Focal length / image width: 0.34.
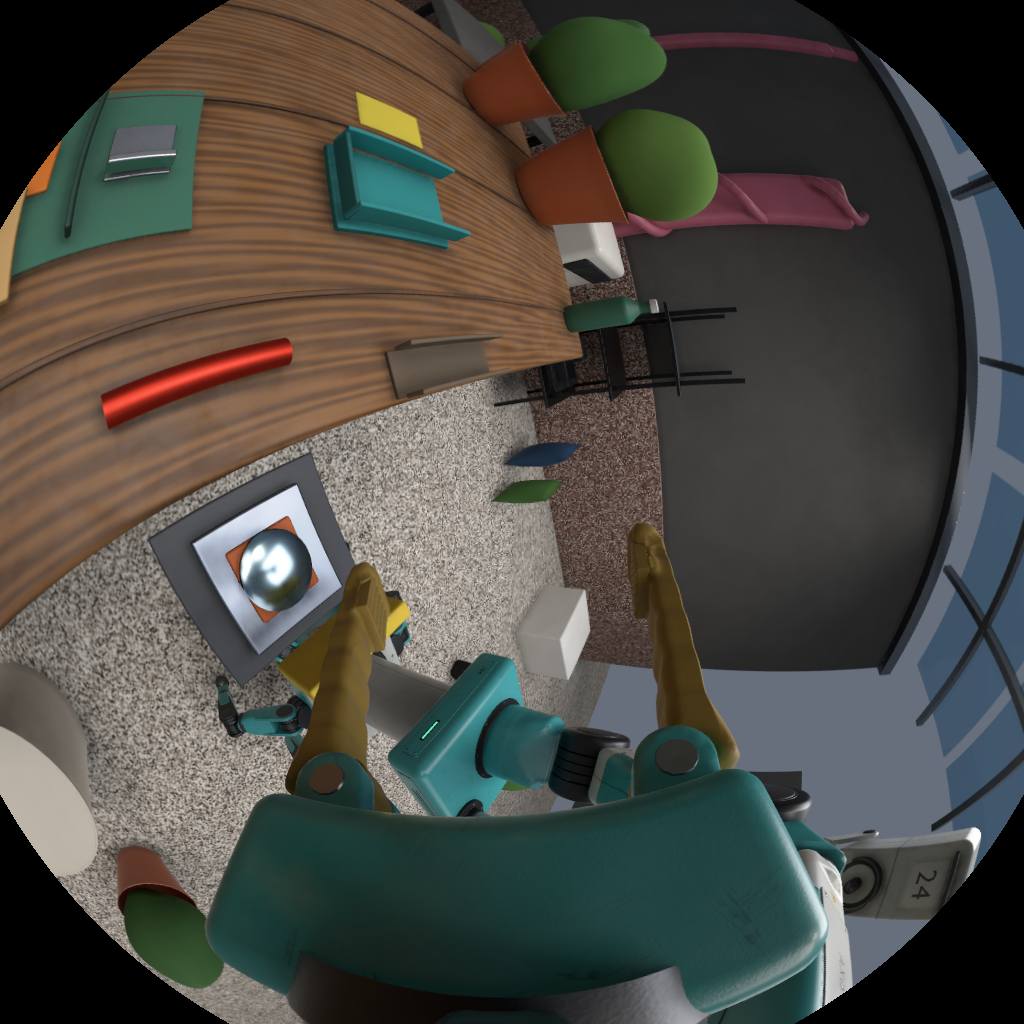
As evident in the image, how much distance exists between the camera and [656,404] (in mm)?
2172

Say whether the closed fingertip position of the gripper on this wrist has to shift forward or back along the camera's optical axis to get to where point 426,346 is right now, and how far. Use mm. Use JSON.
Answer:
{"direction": "forward", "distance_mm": 153}

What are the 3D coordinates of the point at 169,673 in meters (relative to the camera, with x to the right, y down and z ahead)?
(-0.968, 0.457, 0.580)

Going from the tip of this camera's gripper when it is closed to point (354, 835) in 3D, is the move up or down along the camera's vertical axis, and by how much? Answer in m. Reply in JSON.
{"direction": "down", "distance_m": 0.023}

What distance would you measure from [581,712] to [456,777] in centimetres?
417.3

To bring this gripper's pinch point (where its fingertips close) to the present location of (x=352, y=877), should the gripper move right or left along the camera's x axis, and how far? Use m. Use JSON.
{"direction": "left", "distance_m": 0.020}

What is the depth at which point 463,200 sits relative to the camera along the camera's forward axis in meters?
0.386

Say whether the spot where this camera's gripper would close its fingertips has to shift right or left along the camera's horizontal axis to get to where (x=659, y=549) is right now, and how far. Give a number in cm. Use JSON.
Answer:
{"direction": "right", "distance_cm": 7.0}

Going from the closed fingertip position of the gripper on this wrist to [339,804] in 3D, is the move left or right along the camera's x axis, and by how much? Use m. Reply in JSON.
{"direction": "left", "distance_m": 0.032}

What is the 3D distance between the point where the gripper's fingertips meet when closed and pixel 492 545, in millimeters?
1936

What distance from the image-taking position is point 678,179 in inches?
15.33

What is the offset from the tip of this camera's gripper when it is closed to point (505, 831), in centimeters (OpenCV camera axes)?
(0.4, 1.9, -13.5)

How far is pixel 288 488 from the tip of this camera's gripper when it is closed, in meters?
0.162

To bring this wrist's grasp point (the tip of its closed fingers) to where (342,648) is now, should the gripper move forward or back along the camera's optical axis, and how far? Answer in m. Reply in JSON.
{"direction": "back", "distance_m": 0.063}

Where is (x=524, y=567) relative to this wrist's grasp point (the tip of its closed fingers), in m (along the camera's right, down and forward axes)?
(0.093, 0.361, 2.293)

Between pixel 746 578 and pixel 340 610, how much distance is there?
3021 millimetres

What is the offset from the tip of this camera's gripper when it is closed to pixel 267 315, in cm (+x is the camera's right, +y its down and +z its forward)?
(-18.0, -17.9, 1.8)

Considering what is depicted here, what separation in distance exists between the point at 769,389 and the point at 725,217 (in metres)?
1.122

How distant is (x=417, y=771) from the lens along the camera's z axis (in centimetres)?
38.4

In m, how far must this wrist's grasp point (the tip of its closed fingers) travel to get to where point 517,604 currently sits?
2.289
